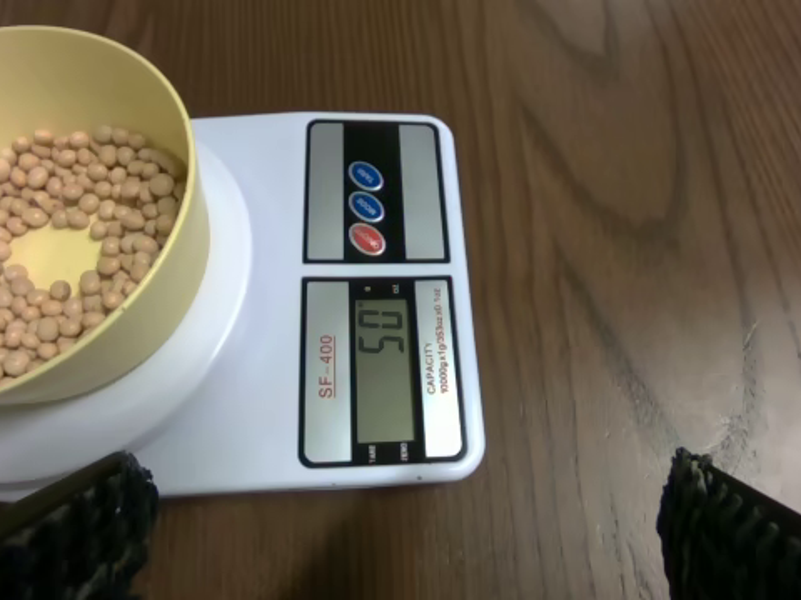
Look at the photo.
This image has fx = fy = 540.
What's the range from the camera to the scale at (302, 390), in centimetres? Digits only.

18.5

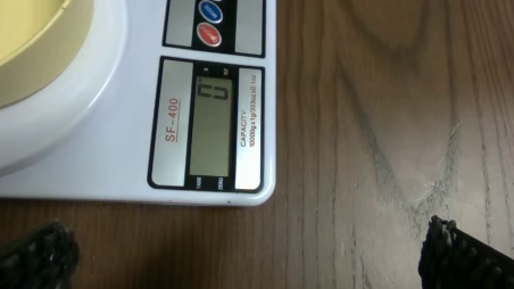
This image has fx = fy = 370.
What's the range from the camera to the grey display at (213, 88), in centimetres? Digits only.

19.4

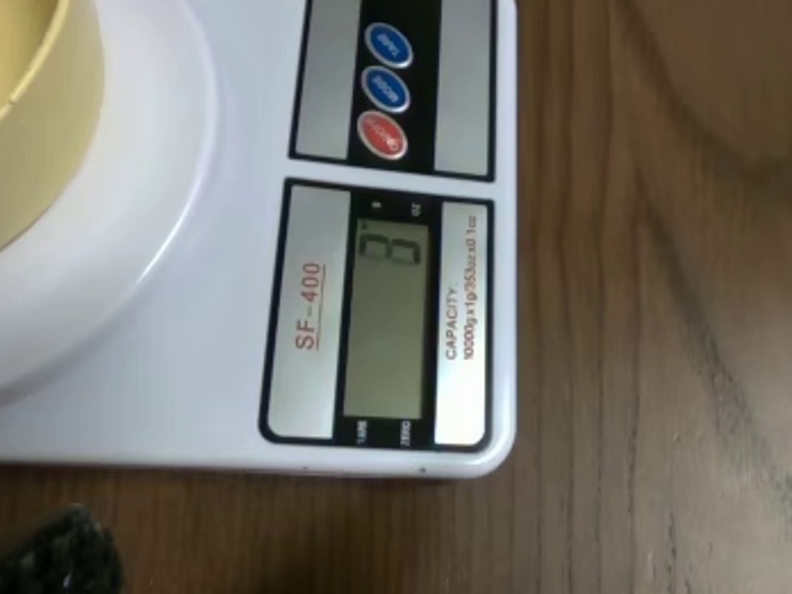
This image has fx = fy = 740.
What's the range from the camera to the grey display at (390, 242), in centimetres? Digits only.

19.3

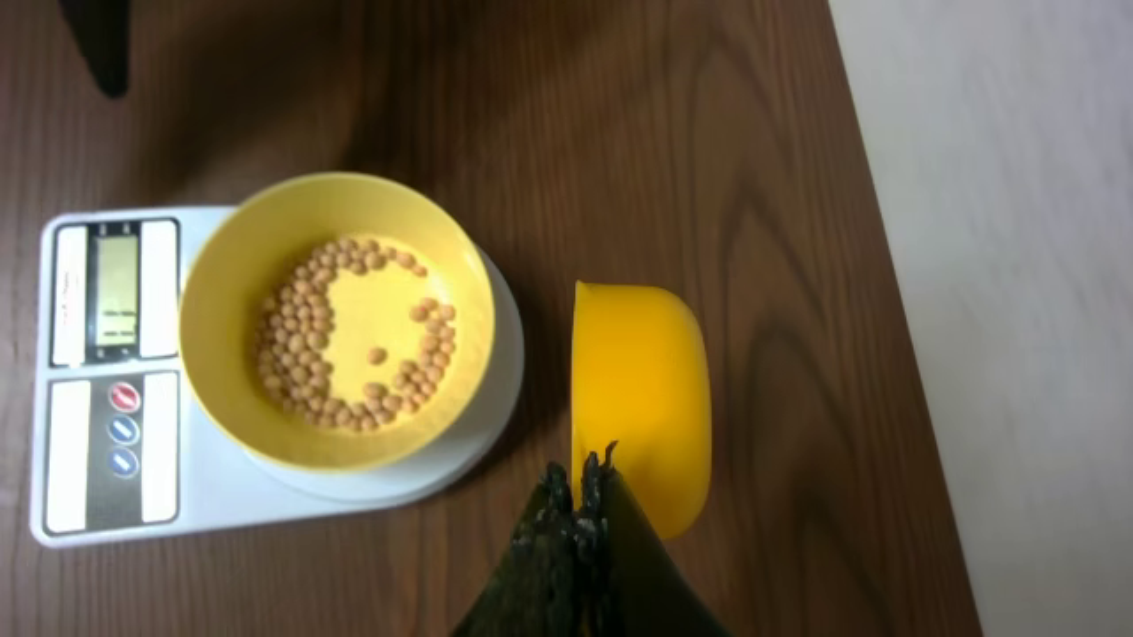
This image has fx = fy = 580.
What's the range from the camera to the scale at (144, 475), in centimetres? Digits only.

25.6

